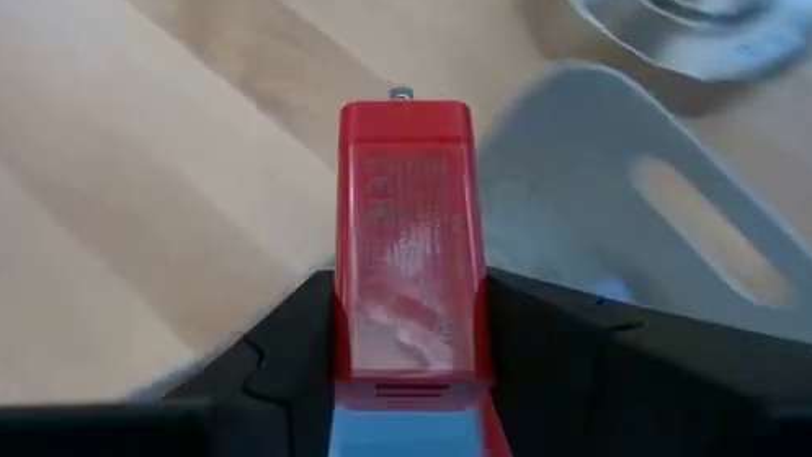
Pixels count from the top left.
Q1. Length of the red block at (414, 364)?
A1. 0.058 m

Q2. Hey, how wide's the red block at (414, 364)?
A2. 0.025 m

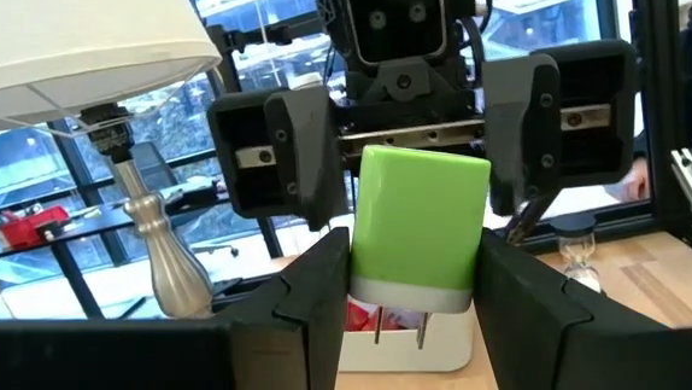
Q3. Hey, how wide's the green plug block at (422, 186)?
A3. 0.029 m

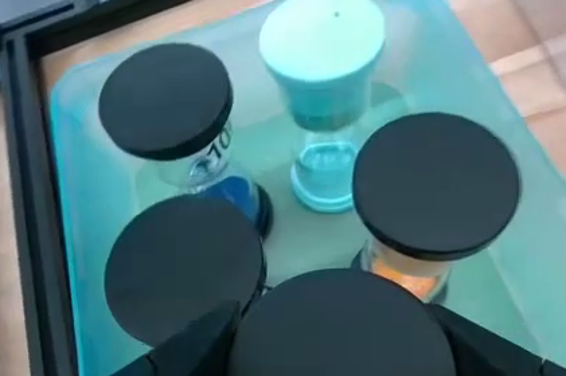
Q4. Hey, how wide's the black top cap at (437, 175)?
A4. 0.045 m

